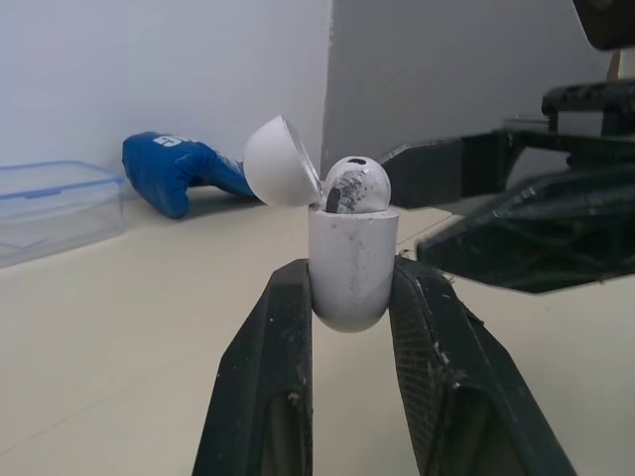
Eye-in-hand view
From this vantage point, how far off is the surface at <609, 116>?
About 4.7 in.

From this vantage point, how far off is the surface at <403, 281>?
About 3.1 in.

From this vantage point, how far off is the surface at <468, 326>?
About 2.6 in.

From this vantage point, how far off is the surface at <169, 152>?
About 22.9 in.

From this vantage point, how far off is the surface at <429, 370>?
About 2.5 in.

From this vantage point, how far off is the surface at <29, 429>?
About 8.7 in.

